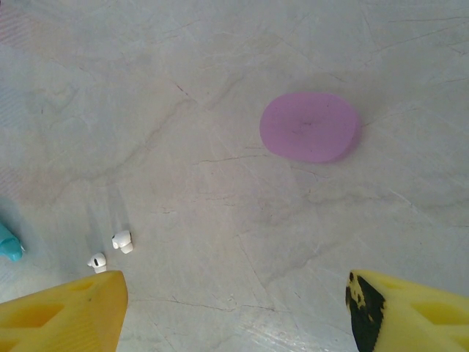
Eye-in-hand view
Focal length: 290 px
[request] Which way and how far, horizontally and vertically, to line the fingers up with the pink pebble-like case located at (309, 127) in inches?
[reply] right by 1.7, up by 1.0
[request] how much further does the gripper need to advance to be level with the pink pebble-like case located at (309, 127)
(in inches) Digits only.
[reply] 3.8
